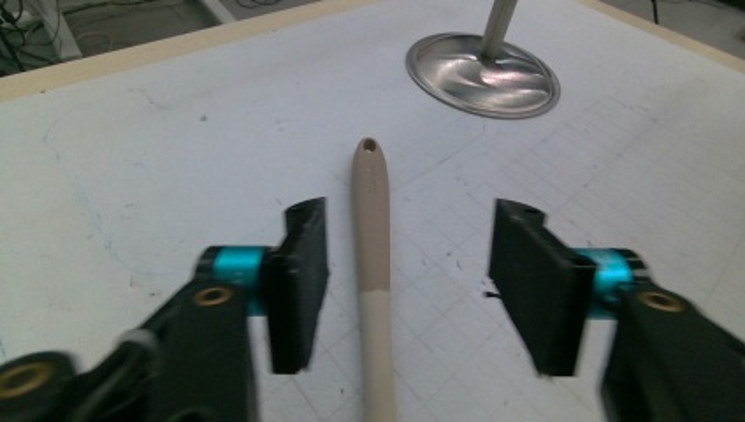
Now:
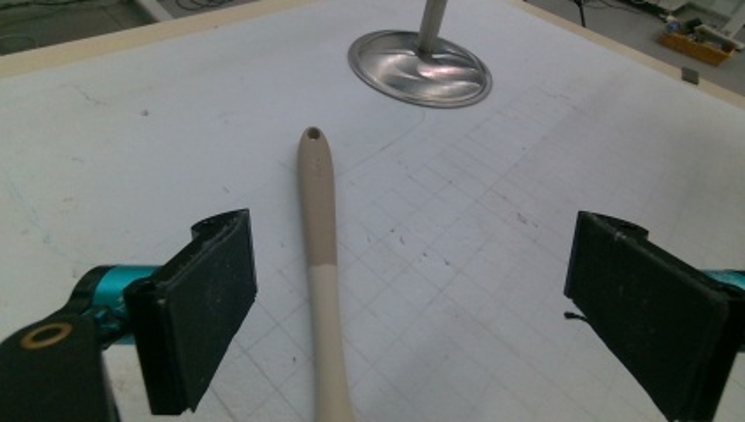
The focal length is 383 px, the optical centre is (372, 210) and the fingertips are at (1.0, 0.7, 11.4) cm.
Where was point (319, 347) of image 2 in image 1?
[368, 380]
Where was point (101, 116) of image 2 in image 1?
[162, 121]
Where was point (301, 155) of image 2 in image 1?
[355, 167]
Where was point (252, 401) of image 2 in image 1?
out of view
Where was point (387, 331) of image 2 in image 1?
[441, 367]
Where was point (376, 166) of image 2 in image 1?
[433, 181]
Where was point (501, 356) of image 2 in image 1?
[567, 406]
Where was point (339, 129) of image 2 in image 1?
[396, 140]
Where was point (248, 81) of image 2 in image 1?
[304, 87]
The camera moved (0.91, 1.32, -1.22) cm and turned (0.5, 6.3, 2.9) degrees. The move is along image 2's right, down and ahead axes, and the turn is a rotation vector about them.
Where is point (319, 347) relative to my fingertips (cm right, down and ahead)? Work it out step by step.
Match in image 1: (368, 380)
Lens distortion: small
Corrected for the turn = (368, 380) rotated by (-0.5, -6.3, -2.9) degrees = (334, 386)
Parallax in y = 386 - 347 = 39 px
Pixels from centre = 386 - 210 = 176 px
Depth = (focal length · move down - pixels from centre · move ahead) / parallax = (383 · 1.32 - 176 · (-1.22)) / 39 = (505.56 - (-214.72)) / 39 = 720.28 / 39 = 18.5 cm
Right of the camera = (x - centre x) · depth / focal length = (319 - 372) · 18.5 / 383 = -2.6 cm
Down from the camera = (y - centre y) · depth / focal length = (347 - 210) · 18.5 / 383 = 6.6 cm
From the fingertips = (right, down, depth) - fingertips = (-2.6, 6.6, 18.5) - (1.0, 0.7, 11.4) = (-3.6, 5.9, 7.1) cm
Would the fingertips close on that exact spot? no
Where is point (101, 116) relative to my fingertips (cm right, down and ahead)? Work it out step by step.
Match in image 1: (162, 121)
Lens distortion: small
Corrected for the turn = (162, 121) rotated by (-0.5, -6.3, -2.9) degrees = (99, 131)
Parallax in y = 131 - 116 = 15 px
Pixels from centre = 131 - 210 = -79 px
Depth = (focal length · move down - pixels from centre · move ahead) / parallax = (383 · 1.32 - (-79) · (-1.22)) / 15 = (505.56 - 96.38) / 15 = 409.18 / 15 = 27.3 cm
Right of the camera ≈ -19.6 cm
Down from the camera ≈ -6.8 cm
From the fingertips = (right, down, depth) - fingertips = (-19.6, -6.8, 27.3) - (1.0, 0.7, 11.4) = (-20.6, -7.5, 15.9) cm
Would the fingertips close on that exact spot? no
